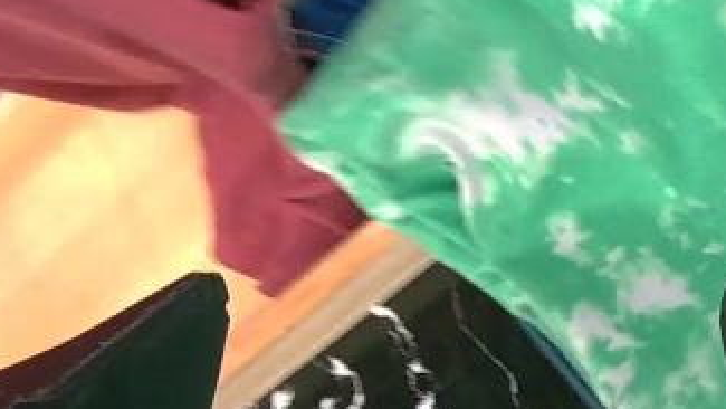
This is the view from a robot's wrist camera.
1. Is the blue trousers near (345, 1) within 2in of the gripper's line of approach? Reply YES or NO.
NO
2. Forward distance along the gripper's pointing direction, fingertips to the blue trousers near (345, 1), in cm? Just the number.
18.8
